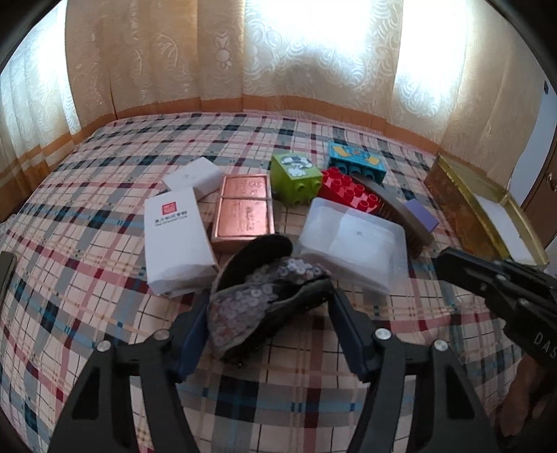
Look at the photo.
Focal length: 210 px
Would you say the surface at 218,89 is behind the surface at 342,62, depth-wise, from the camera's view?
Yes
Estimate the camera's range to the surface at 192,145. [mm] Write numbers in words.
Two hundred forty-eight millimetres
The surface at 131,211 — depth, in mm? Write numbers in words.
One hundred sixty-six millimetres
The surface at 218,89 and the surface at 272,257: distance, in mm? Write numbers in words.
Three hundred fifty-five millimetres
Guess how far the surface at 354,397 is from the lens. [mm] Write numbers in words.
Ninety millimetres
